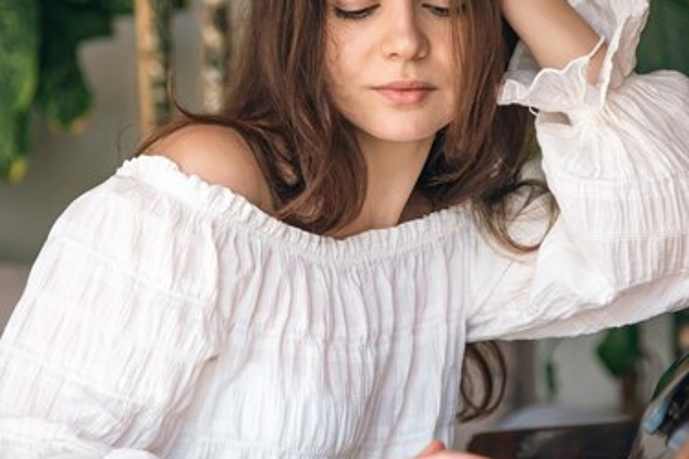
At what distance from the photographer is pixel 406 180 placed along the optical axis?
1.96 metres

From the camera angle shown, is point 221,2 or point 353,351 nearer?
point 353,351

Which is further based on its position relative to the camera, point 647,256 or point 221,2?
point 221,2

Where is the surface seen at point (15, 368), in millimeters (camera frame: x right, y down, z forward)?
(-312, 132, 1531)

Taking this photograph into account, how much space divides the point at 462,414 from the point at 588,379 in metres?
3.06

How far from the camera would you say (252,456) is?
169cm

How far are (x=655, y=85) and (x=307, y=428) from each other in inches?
22.0

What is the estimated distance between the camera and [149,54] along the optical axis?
14.8ft

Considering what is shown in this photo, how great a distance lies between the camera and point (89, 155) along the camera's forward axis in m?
5.16

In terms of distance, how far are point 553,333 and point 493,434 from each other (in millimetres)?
179

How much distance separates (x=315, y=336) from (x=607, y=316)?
376 mm

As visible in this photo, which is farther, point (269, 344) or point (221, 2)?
point (221, 2)

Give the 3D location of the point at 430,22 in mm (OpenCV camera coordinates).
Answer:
(93, -223, 1718)

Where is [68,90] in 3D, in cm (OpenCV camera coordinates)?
(-77, -39, 450)

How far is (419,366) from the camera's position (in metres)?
1.94

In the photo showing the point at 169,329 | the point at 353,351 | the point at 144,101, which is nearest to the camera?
the point at 169,329

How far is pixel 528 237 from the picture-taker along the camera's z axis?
6.46 ft

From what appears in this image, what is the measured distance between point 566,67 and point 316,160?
0.96 ft

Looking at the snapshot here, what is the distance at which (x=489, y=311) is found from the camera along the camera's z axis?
1998 mm

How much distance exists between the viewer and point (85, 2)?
4540 millimetres

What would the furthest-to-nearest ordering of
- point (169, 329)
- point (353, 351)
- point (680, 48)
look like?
1. point (680, 48)
2. point (353, 351)
3. point (169, 329)

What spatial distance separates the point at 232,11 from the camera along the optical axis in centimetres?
505

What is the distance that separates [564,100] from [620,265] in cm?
20
